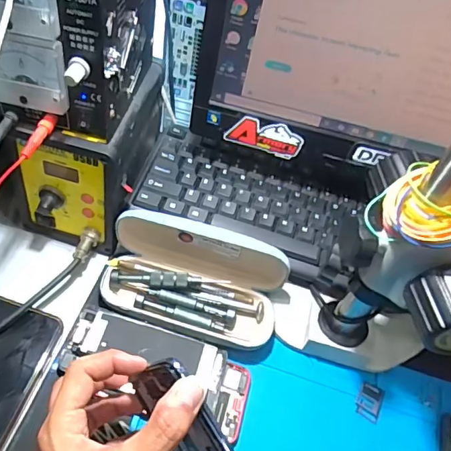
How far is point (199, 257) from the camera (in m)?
0.395
